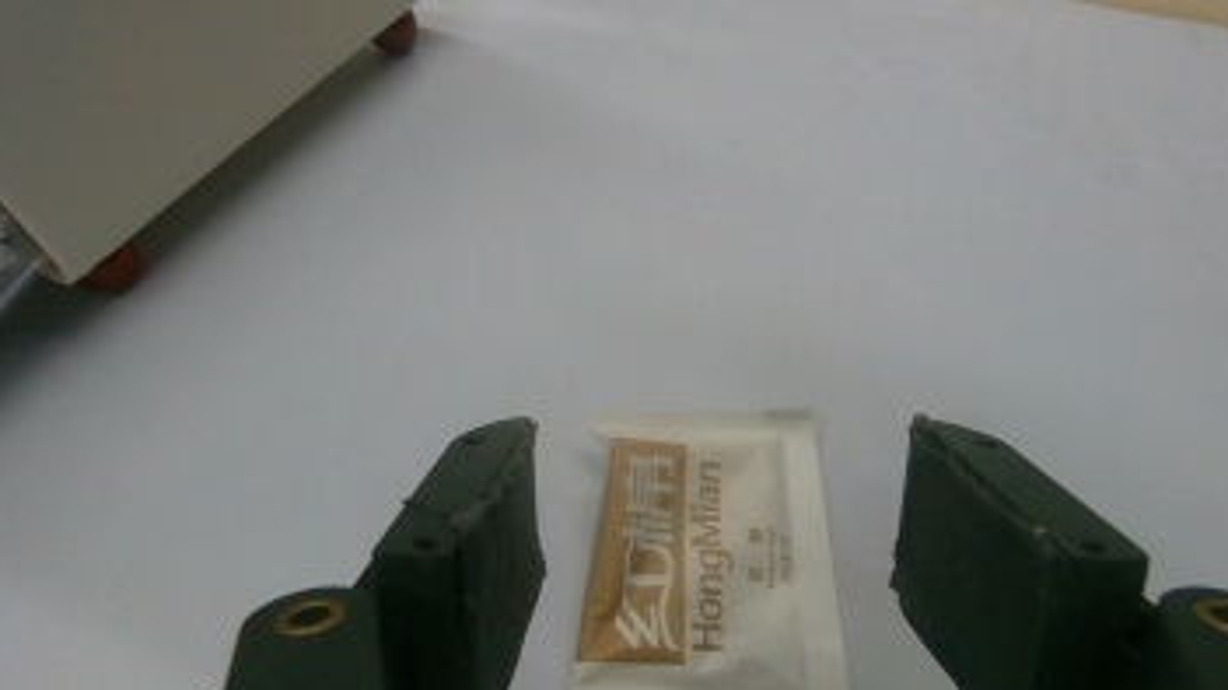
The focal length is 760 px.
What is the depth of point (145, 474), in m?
0.167
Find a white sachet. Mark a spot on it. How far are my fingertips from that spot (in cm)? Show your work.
Where the fingertips would meet: pixel (709, 464), depth: about 11.2 cm
White sachet: pixel (708, 670), depth: about 13.9 cm
Forward = object depth - fingertip depth = 13.9 - 11.2 = 2.7 cm
Right of the fingertips: about 0.2 cm
Down from the fingertips: about 3.9 cm
Straight-line distance = sqrt(forward^2 + right^2 + down^2) = sqrt(2.7^2 + 0.2^2 + 3.9^2) = 4.7 cm
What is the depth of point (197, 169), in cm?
19.5
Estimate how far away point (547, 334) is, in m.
0.187
